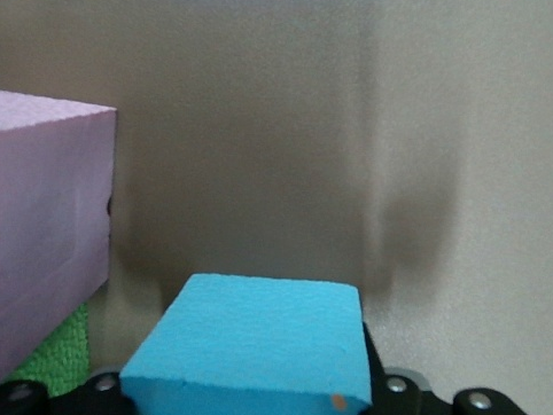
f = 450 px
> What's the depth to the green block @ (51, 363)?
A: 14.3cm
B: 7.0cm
A: 14.3cm
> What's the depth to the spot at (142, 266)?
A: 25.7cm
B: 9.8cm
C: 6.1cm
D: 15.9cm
D: 15.9cm
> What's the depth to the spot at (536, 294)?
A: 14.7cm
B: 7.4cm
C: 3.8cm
A: 14.7cm
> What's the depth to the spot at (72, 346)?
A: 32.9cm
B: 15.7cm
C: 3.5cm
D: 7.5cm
B: 15.7cm
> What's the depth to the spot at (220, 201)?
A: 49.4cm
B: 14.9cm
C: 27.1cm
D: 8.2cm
B: 14.9cm
